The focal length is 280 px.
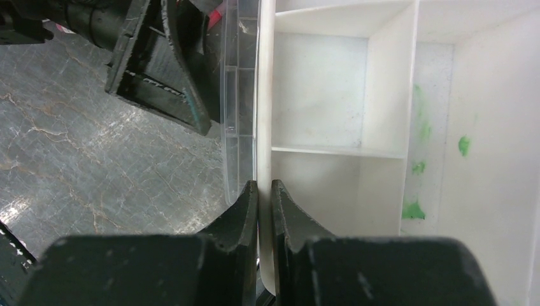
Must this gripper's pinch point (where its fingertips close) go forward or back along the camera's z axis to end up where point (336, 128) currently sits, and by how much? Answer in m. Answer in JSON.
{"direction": "forward", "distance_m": 0.075}

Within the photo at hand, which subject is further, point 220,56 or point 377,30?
point 220,56

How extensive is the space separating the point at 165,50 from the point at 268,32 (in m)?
0.132

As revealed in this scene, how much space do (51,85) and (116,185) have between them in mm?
144

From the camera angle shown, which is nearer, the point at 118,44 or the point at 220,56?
the point at 118,44

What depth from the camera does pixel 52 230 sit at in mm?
348

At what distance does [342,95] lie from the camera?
0.224m

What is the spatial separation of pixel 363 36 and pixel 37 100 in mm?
377

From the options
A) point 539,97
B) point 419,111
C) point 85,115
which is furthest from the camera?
point 85,115

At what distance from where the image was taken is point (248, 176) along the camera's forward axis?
0.358 metres

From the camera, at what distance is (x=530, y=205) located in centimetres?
18.6

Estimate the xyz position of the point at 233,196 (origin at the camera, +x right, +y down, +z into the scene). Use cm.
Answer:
(-4.6, 5.5, 35.9)

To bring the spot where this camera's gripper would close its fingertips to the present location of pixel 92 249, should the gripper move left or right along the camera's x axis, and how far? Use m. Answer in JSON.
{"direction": "left", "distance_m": 0.020}

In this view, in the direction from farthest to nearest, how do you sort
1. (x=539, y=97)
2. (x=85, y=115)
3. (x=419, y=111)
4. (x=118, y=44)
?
(x=85, y=115)
(x=419, y=111)
(x=118, y=44)
(x=539, y=97)

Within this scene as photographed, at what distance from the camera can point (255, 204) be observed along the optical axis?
0.352 feet

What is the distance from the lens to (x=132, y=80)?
23.1 centimetres

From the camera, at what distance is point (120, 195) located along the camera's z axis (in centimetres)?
35.0

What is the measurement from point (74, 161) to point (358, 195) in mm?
340

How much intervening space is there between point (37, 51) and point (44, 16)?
10.5cm

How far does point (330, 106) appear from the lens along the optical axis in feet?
0.730

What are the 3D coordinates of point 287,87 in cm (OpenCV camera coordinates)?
(1.5, -5.2, 21.5)

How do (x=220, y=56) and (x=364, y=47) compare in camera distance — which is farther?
(x=220, y=56)

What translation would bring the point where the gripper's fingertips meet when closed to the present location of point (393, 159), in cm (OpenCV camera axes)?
(8.9, -1.3, 4.2)

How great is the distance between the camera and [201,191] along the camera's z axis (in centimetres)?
35.6

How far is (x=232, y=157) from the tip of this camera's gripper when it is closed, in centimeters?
21.0

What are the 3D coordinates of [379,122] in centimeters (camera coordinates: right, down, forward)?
(8.5, -2.4, 20.9)

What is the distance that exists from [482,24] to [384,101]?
9.3 cm
